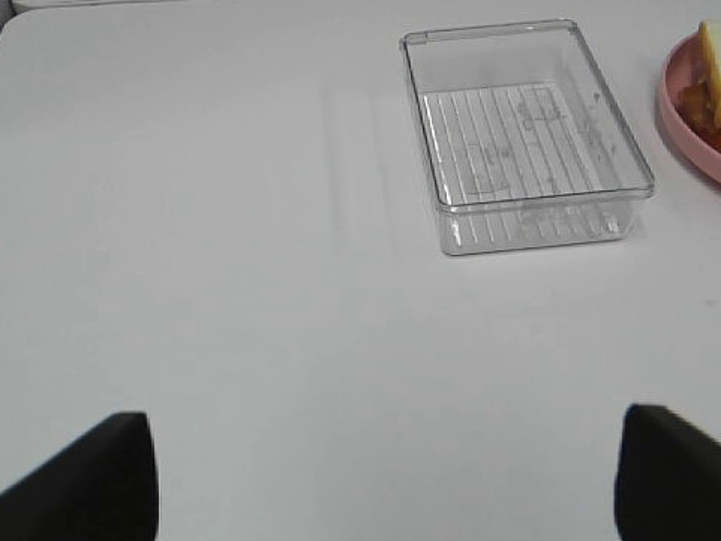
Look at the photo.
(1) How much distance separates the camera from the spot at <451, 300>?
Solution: 45.1 cm.
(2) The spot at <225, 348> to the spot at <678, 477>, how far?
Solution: 35.7 cm.
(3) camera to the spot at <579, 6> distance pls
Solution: 66.1 cm.
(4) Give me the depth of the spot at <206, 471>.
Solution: 38.4 cm.
